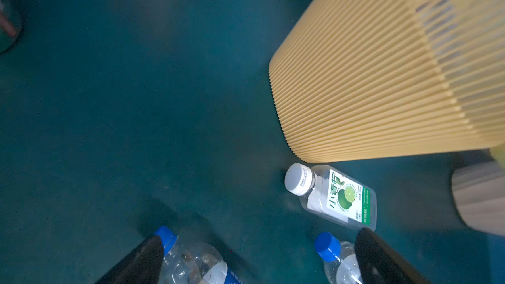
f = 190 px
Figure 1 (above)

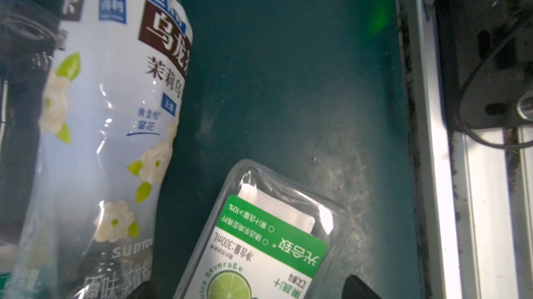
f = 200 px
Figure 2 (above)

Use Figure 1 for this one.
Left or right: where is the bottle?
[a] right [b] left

[a]

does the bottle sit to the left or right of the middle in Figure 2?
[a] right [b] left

[b]

